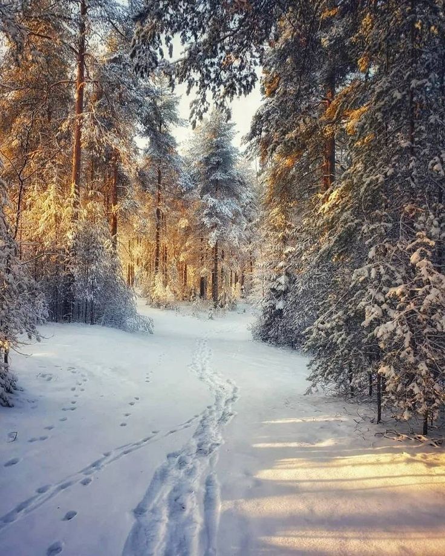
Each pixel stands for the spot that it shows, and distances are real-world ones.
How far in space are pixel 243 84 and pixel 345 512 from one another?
5.41 metres

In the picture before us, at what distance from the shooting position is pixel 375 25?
13.9 ft

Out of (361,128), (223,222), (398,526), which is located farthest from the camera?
(223,222)

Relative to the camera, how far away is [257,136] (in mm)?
7523

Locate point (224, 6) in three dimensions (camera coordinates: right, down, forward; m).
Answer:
(0.03, -3.27, 3.73)

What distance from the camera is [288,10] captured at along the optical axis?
156 inches

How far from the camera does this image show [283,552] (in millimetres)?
2238

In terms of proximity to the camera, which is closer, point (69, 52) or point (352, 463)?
point (352, 463)

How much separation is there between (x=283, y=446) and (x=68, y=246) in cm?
967

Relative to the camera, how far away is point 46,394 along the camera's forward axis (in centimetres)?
494

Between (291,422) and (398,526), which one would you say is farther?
(291,422)

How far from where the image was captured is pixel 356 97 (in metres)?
4.74

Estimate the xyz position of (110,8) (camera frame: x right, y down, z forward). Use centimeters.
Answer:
(-374, -904, 1042)

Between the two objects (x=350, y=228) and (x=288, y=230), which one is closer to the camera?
(x=350, y=228)

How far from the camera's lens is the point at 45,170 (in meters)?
10.7

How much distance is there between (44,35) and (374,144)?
10463 millimetres

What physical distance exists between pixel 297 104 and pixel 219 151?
17173mm

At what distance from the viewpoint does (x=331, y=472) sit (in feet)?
10.5

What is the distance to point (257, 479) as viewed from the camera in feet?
10.2

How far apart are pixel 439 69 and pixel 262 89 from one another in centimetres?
510

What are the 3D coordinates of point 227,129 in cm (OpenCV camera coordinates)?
(32, -1061, 2220)

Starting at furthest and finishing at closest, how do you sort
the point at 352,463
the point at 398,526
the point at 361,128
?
the point at 361,128, the point at 352,463, the point at 398,526

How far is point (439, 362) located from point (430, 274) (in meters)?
0.99
